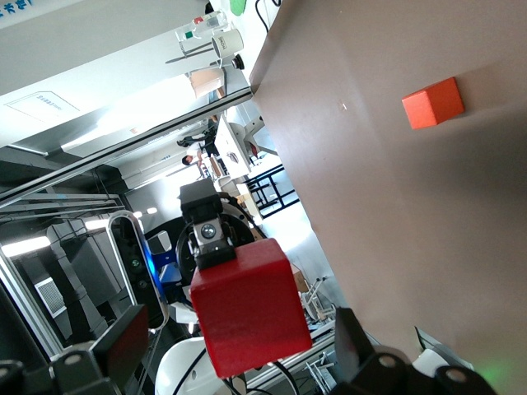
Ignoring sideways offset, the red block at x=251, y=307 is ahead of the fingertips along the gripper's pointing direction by 0.3 in.
